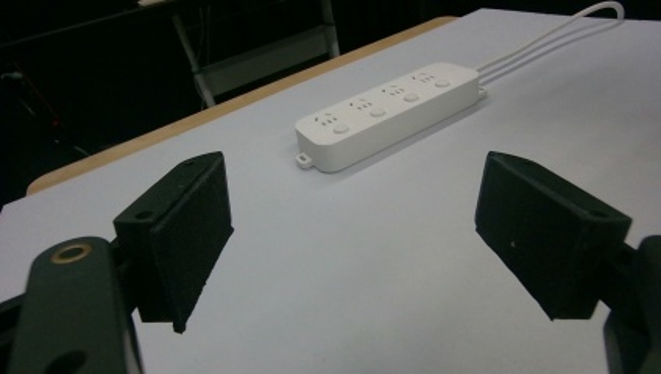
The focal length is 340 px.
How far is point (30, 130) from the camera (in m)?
1.48
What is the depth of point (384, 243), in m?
0.24
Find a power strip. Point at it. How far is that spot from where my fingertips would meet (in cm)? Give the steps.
Where the fingertips would meet: pixel (360, 193), depth ≈ 11.2 cm
Power strip: pixel (360, 125), depth ≈ 31.8 cm
Forward = object depth - fingertip depth = 31.8 - 11.2 = 20.6 cm
Right of the fingertips ≈ 1.8 cm
Down from the fingertips ≈ -6.0 cm
Distance = √(forward² + right² + down²) = √(20.6² + 1.8² + (-6.0)²) = 21.5 cm
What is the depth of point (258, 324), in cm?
20.7
